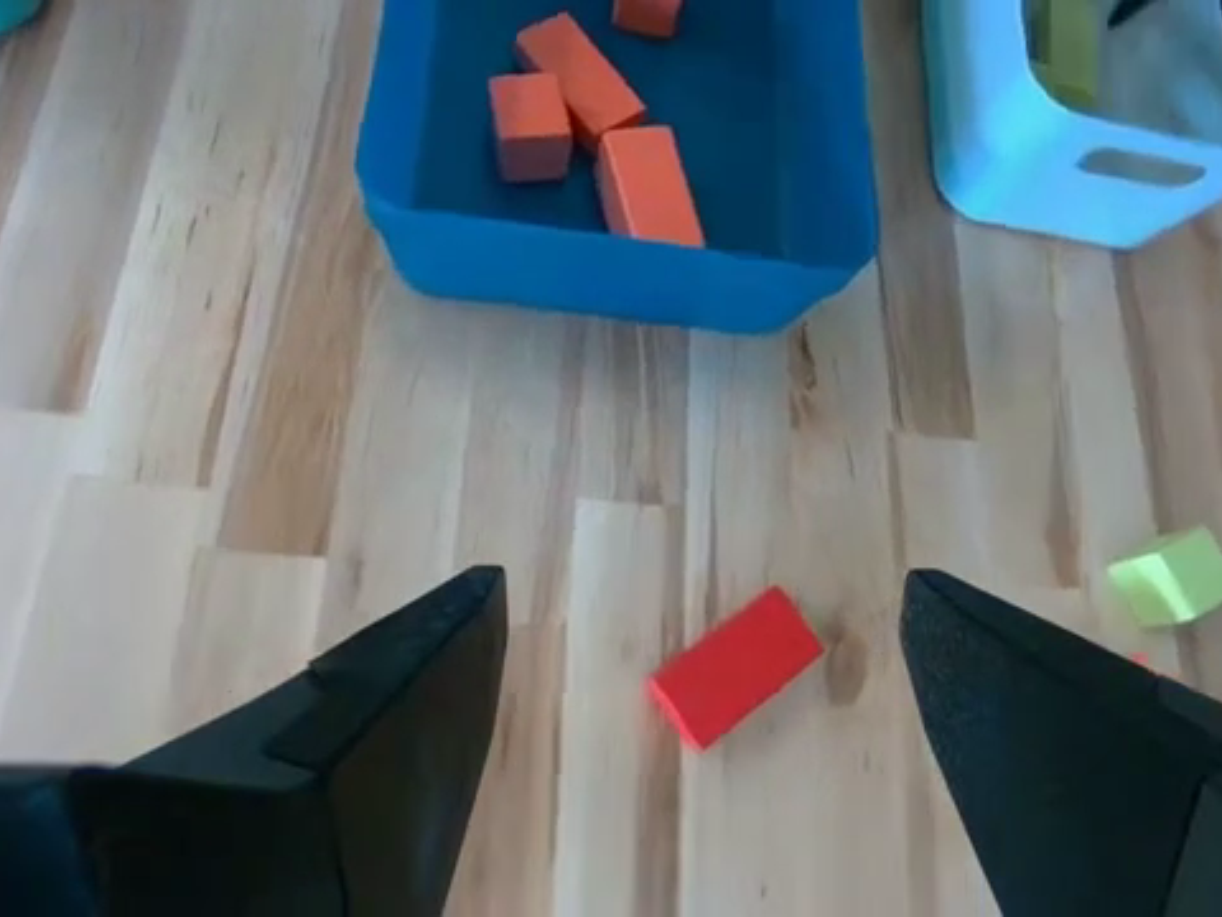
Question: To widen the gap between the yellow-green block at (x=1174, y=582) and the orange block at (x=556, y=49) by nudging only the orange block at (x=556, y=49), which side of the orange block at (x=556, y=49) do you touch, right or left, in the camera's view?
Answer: Right.

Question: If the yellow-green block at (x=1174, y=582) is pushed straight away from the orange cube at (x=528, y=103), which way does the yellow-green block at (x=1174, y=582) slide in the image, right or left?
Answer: Right.

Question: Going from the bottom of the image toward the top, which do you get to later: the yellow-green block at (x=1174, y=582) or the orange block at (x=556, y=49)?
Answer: The orange block.

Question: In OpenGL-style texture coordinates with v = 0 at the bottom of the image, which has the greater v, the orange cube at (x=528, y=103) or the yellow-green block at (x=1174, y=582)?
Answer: The orange cube.

